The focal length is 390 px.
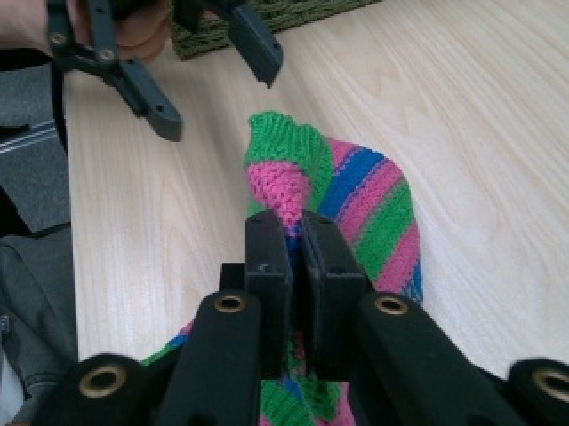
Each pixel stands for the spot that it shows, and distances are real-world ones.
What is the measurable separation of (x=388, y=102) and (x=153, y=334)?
0.224 metres

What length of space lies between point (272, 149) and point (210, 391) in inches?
2.81

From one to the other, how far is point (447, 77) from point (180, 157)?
20.5 cm

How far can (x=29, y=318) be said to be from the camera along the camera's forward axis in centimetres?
32.0

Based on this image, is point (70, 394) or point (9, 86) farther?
point (9, 86)

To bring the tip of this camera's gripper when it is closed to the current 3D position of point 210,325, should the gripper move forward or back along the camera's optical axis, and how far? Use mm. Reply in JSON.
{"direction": "back", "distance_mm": 50}

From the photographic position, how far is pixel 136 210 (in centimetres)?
25.5

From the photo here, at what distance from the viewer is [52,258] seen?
0.345m

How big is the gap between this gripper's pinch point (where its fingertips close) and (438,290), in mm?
137

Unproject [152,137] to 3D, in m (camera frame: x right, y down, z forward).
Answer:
(-0.102, -0.058, 0.288)

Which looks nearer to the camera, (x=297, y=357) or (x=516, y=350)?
(x=297, y=357)

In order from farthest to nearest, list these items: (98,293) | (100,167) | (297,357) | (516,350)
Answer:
1. (100,167)
2. (98,293)
3. (516,350)
4. (297,357)

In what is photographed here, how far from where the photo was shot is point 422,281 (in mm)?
210

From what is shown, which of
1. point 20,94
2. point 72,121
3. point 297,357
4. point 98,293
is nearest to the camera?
point 297,357

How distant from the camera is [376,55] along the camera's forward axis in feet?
1.029

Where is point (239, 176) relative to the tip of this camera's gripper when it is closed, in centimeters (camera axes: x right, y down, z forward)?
(-3.0, -3.1, 15.1)

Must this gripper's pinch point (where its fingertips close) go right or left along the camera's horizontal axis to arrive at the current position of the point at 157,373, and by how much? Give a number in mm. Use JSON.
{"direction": "left", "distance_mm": 18}

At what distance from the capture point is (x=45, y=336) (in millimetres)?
317

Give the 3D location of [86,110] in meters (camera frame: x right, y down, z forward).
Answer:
(-0.167, -0.086, 0.310)

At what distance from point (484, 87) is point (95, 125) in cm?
29.6

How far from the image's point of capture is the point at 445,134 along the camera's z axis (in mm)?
269

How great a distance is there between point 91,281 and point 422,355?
0.223 meters

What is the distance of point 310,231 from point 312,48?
0.892 feet

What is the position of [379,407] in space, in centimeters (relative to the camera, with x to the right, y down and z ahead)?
(1.5, 3.1, 6.2)

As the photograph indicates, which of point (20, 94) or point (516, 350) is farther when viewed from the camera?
point (20, 94)

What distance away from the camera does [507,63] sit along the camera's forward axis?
297mm

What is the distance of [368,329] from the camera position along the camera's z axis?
66 millimetres
